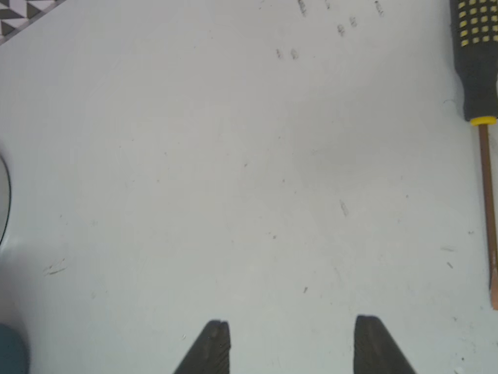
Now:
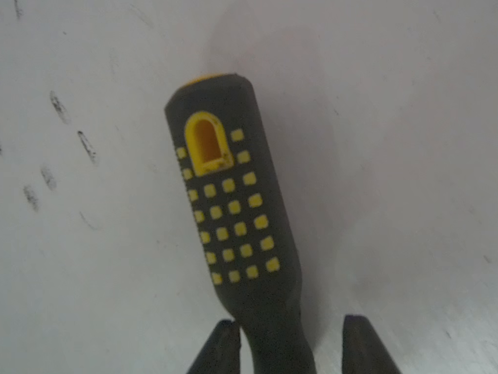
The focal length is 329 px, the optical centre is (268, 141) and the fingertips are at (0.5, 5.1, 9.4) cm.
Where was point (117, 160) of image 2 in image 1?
[396, 15]
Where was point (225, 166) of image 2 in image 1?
out of view
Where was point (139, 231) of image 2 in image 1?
[399, 49]
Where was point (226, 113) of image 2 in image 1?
out of view
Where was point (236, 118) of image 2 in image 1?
out of view
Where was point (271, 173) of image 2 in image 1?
out of view
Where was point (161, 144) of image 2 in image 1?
[422, 9]
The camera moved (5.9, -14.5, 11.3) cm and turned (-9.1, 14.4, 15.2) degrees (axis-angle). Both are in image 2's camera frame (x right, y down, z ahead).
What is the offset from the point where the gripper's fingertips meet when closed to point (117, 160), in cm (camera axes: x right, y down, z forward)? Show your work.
Match in image 1: (396, 15)
Lens distortion: small
With the camera's turn undone = (396, 15) rotated by (9.1, -14.4, -15.2) degrees = (270, -60)
Shift in y = -60 − 160 = -220 px
Pixels from centre = -60 − 141 = -201 px
Depth = (focal length × move down − pixels from centre × move ahead) / shift = (329 × (-14.5) − (-201) × 11.3) / (-220) = (-4770.5 − (-2271.3)) / (-220) = -2499.2 / (-220) = 11.4 cm
Right of the camera = (x − centre x) × depth / focal length = (117 − 268) × 11.4 / 329 = -5.2 cm
Down from the camera = (y − centre y) × depth / focal length = (160 − 141) × 11.4 / 329 = 0.7 cm
From the fingertips = (right, down, depth) − fingertips = (-5.2, 0.7, 11.4) − (0.5, 5.1, 9.4) = (-5.7, -4.4, 2.0) cm
Between the fingers? no
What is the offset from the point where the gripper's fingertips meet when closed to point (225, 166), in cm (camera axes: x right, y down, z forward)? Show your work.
Match in image 1: out of view, so can't triangulate
Depth by eye ≈ 8.5 cm
Right of the camera = (x − centre x) × depth / focal length = (225 − 268) × 8.5 / 329 = -1.1 cm
Down from the camera = (y − centre y) × depth / focal length = (166 − 141) × 8.5 / 329 = 0.6 cm
From the fingertips = (right, down, depth) − fingertips = (-1.1, 0.6, 8.5) − (0.5, 5.1, 9.4) = (-1.6, -4.5, -0.9) cm
Between the fingers? no
